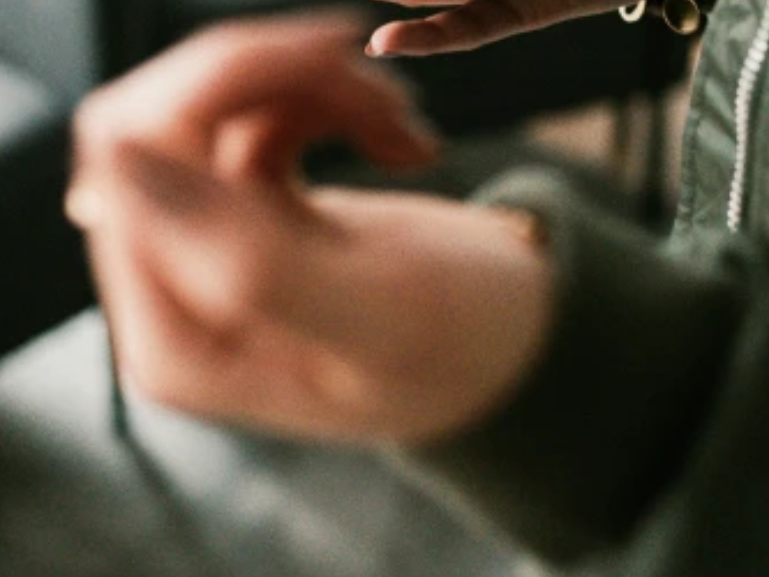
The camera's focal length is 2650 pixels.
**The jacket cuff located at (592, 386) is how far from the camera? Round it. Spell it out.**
fifty-six centimetres

